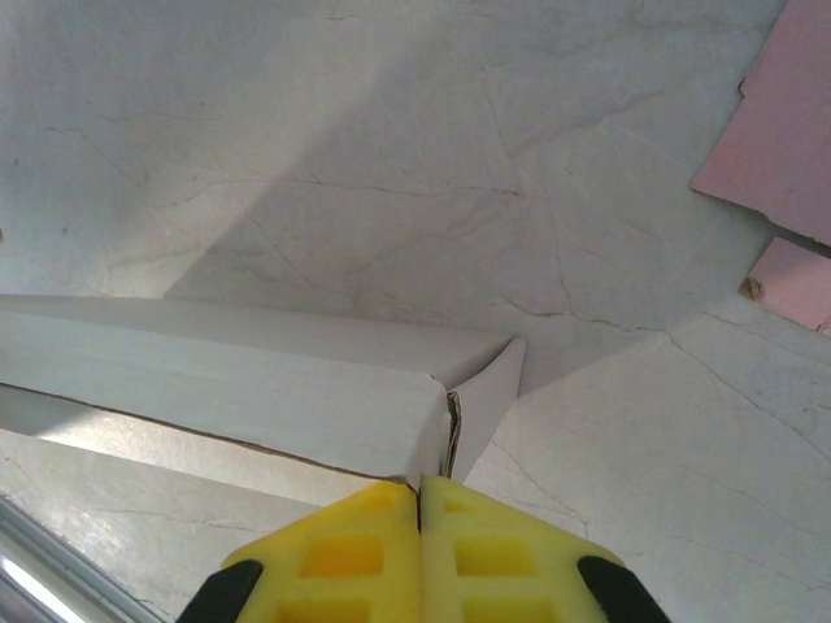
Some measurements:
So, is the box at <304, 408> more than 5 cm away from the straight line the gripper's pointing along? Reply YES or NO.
NO

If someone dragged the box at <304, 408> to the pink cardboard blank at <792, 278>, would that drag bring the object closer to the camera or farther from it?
farther

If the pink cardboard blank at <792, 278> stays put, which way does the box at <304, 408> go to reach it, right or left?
right

